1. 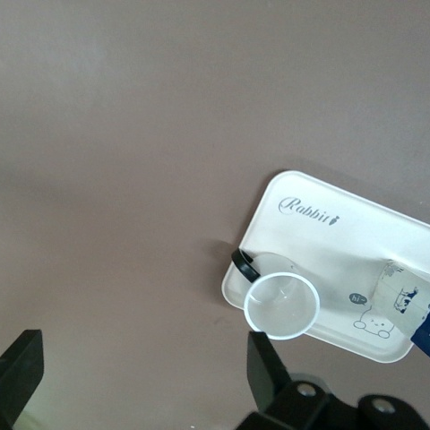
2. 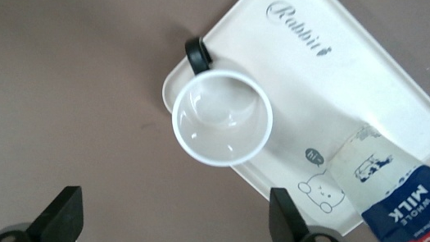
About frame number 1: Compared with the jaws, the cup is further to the right in the image.
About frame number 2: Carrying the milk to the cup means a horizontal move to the left in the frame.
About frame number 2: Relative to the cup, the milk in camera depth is closer.
